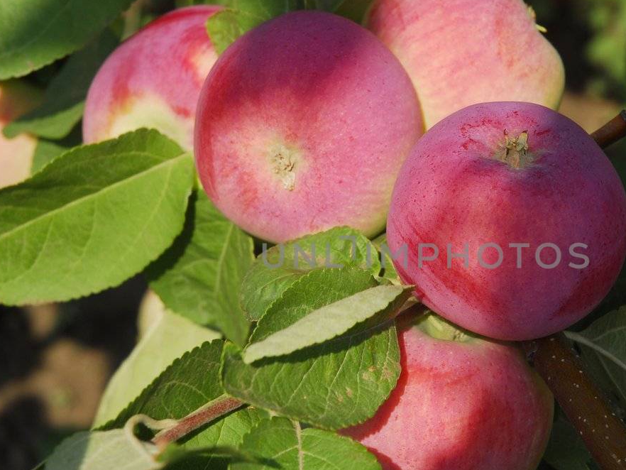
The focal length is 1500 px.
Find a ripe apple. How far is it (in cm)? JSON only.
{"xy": [508, 220], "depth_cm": 38.8}
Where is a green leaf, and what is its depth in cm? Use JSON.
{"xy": [70, 225], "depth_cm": 46.9}
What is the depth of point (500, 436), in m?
0.420
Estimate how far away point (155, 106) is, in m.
0.471
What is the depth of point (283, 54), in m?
0.426
